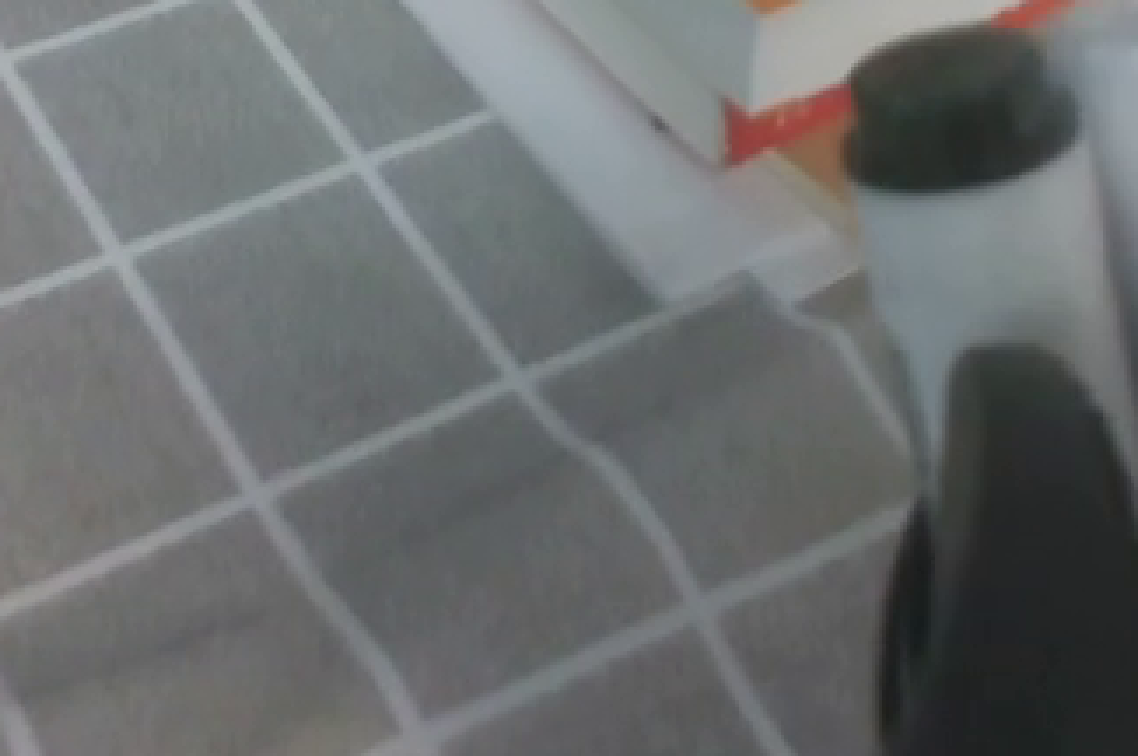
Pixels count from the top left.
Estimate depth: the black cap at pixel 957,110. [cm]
The black cap at pixel 957,110 sits about 13 centimeters away.
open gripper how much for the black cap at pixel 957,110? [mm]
Something like 13 millimeters.
